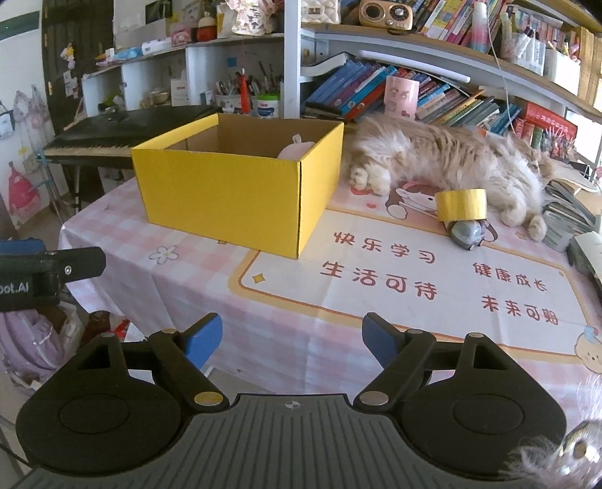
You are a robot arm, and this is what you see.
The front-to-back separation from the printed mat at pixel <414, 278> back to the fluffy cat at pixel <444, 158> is 170 mm.
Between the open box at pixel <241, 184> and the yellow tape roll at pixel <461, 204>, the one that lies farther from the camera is the yellow tape roll.
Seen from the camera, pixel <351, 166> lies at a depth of 497 mm.
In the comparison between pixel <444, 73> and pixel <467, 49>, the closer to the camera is pixel <467, 49>.
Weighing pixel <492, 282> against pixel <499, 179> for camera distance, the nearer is pixel <492, 282>.
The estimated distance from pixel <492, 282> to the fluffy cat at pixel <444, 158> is 286 mm.
